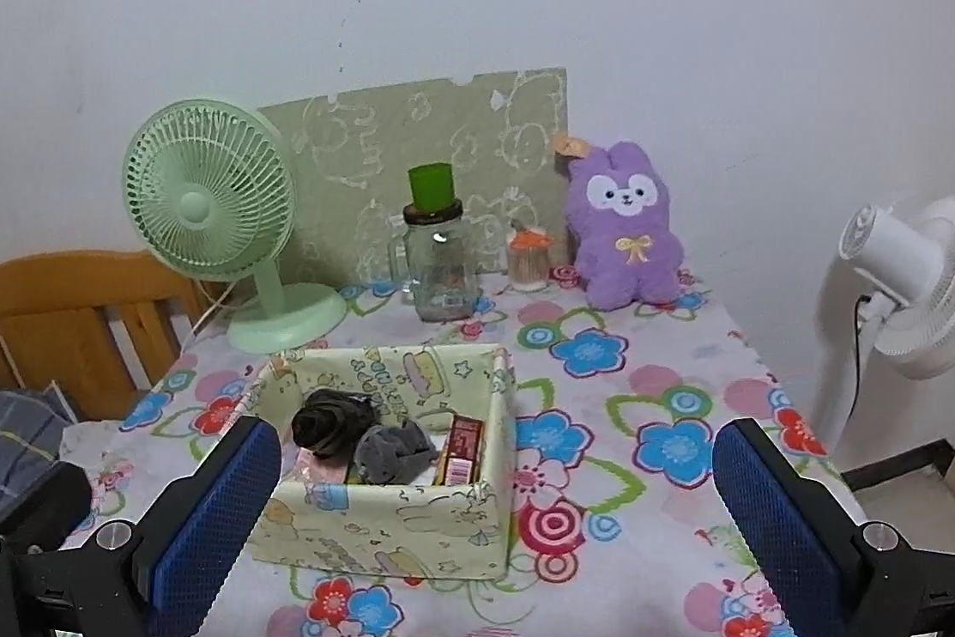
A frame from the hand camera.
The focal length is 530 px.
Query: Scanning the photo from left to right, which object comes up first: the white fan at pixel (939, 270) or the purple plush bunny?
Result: The purple plush bunny
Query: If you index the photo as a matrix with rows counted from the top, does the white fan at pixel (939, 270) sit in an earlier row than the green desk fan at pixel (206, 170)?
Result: No
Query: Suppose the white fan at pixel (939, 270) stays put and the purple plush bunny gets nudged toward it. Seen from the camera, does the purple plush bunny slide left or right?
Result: Right
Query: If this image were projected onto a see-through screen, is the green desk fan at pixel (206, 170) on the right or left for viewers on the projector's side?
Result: Left
